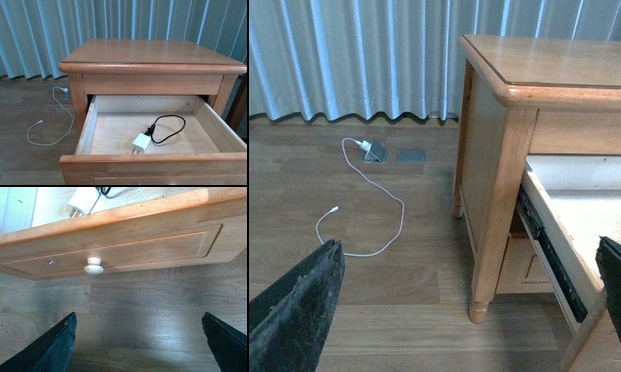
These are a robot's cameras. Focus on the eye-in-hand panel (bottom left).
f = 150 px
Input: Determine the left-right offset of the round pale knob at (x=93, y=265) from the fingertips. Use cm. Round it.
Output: left by 5 cm
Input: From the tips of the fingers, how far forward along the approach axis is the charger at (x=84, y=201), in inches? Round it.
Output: 9 in
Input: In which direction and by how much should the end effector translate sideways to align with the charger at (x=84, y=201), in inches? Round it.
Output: left by 3 in
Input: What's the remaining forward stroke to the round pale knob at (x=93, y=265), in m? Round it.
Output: 0.10 m
